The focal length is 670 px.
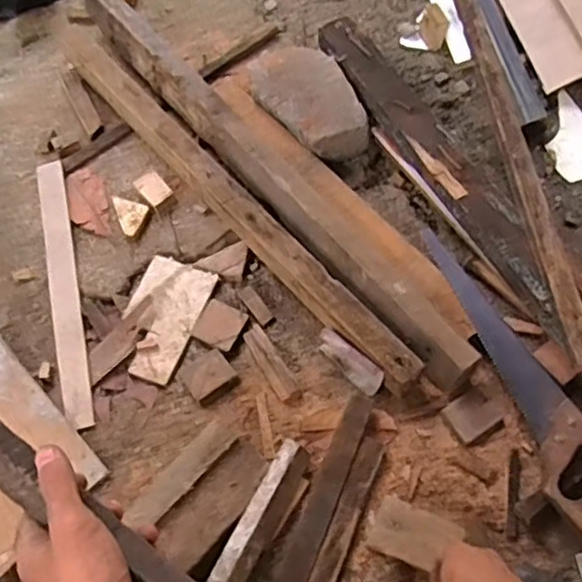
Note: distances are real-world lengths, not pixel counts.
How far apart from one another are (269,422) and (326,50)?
57.8cm

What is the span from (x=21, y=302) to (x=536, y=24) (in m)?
0.898

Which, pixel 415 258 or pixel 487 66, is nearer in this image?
pixel 415 258

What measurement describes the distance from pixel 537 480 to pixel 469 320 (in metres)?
0.209

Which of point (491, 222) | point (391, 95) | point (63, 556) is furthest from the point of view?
point (391, 95)

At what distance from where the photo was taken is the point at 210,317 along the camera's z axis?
94.1cm

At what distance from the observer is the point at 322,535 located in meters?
0.762

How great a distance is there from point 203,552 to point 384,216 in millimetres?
528

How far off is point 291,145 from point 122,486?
53.2 cm

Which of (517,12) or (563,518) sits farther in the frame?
(517,12)

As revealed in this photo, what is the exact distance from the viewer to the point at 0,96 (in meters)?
1.149

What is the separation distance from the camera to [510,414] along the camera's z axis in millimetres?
827

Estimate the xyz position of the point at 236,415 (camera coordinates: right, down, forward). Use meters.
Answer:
(-0.070, 0.162, 0.868)

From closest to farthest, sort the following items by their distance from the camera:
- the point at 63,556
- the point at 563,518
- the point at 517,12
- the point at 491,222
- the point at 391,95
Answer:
the point at 63,556 → the point at 563,518 → the point at 491,222 → the point at 391,95 → the point at 517,12

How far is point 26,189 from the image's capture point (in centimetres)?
105.6

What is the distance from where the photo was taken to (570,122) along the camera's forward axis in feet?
3.373

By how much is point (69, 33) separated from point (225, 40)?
257 millimetres

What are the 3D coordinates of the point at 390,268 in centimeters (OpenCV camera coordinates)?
(13.0, -2.9, 87.7)

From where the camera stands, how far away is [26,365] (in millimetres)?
916

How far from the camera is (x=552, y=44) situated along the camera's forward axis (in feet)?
3.443

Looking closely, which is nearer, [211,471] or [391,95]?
[211,471]

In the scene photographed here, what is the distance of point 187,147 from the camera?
99.2cm

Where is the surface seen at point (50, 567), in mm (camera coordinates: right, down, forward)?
(-136, 157, 379)
